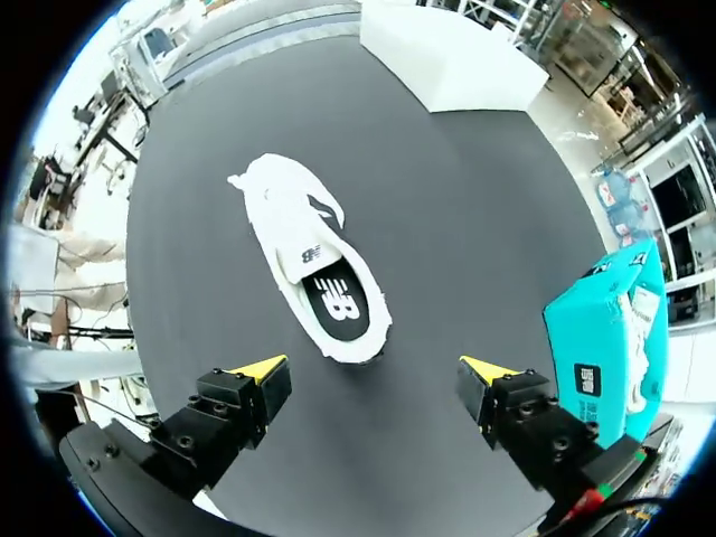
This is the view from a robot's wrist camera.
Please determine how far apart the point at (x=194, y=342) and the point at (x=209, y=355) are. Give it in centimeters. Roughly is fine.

approx. 3 centimeters

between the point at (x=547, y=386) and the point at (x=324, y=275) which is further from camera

the point at (x=324, y=275)

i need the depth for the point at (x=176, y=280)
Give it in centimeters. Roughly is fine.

approx. 27 centimeters

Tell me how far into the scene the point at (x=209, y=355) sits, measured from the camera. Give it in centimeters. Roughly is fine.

approx. 26 centimeters

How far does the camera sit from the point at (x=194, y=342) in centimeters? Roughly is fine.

approx. 26 centimeters

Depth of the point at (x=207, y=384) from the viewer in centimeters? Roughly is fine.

approx. 6 centimeters

